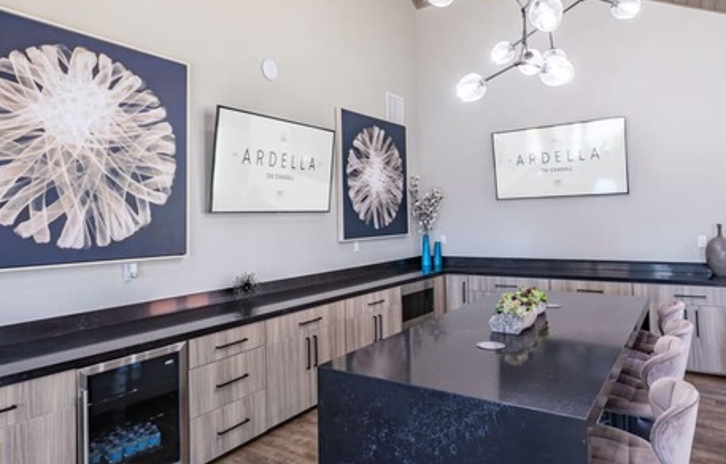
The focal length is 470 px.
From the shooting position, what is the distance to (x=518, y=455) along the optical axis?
1443 mm

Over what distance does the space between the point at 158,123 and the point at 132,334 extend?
1340mm

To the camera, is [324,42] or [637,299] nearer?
[637,299]

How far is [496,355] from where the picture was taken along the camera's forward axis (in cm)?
200

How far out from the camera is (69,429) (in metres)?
2.34

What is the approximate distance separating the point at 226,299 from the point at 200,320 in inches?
21.4

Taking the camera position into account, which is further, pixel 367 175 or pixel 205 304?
pixel 367 175

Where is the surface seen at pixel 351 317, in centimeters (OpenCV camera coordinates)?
(-8, 69, 397)

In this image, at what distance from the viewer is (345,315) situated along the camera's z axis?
3.90m

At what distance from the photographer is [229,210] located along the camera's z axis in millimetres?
3616

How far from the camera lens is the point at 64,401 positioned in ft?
7.57

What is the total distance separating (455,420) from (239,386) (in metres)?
1.94

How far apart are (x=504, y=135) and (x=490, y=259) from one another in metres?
1.45

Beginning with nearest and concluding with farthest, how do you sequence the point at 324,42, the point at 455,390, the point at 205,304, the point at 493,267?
the point at 455,390
the point at 205,304
the point at 324,42
the point at 493,267

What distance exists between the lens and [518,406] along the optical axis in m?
1.44

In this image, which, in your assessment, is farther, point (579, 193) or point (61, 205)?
point (579, 193)

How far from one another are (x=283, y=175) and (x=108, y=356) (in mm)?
1986

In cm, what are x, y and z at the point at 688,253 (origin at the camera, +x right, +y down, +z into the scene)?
(316, 21, 435)

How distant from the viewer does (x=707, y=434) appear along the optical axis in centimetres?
302

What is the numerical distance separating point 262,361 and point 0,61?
2195mm

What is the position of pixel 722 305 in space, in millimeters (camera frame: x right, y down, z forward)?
(3112, 639, 3882)

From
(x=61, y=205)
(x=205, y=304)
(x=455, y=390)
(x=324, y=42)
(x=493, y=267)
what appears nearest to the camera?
(x=455, y=390)

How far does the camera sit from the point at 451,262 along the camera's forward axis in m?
5.75
